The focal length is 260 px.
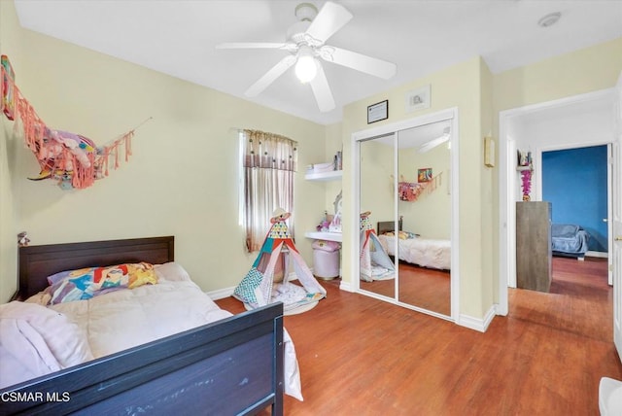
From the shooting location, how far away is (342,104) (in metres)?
3.63

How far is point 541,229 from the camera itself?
11.5ft

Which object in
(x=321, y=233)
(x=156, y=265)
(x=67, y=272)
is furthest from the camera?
(x=321, y=233)

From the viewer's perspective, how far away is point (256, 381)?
1239 millimetres

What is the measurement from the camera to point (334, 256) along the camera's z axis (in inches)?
160

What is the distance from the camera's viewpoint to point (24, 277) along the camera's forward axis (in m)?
2.05

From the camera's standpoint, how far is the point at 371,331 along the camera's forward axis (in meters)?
2.43

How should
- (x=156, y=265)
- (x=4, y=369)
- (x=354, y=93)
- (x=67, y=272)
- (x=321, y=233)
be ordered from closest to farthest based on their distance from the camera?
(x=4, y=369), (x=67, y=272), (x=156, y=265), (x=354, y=93), (x=321, y=233)

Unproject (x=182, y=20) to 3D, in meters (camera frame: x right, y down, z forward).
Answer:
(-1.00, -1.45, 2.02)

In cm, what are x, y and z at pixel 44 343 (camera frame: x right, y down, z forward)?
(-96, 49, 94)

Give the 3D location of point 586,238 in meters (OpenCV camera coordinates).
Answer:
(5.50, 0.61, 5.20)

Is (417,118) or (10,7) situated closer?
(10,7)

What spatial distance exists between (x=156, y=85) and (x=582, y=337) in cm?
471

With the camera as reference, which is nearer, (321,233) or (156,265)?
(156,265)

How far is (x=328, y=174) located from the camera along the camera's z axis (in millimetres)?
3924

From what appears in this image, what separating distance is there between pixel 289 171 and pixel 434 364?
9.42 feet

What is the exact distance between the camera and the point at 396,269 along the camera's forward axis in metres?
3.12

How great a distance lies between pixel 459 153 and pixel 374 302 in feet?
6.29

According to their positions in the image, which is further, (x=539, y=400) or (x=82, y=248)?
(x=82, y=248)

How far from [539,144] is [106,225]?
252 inches

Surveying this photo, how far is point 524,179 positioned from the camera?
13.7 ft

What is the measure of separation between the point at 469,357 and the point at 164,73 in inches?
154

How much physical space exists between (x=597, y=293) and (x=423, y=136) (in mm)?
3068
